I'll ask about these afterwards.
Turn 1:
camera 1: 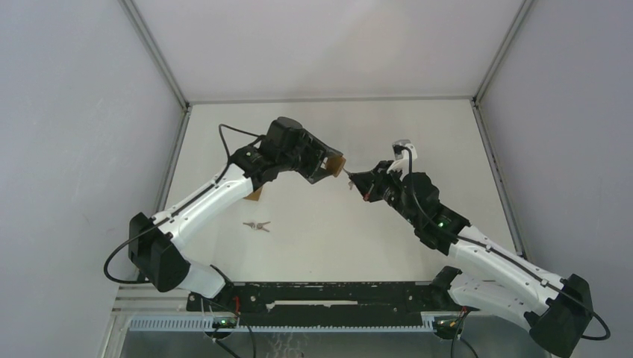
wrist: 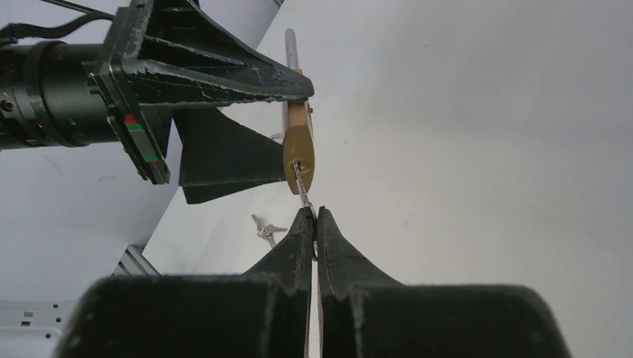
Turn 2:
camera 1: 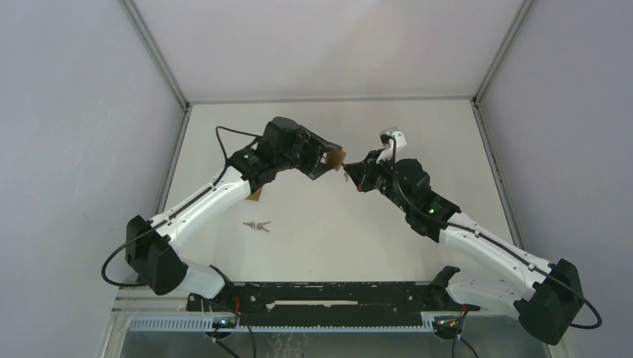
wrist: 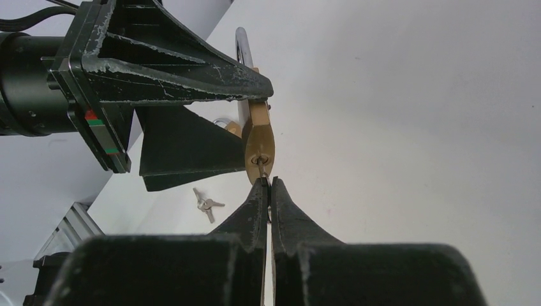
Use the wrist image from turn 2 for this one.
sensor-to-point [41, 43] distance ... 14.6 centimetres.
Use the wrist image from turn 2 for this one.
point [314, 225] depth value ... 8.6 centimetres.
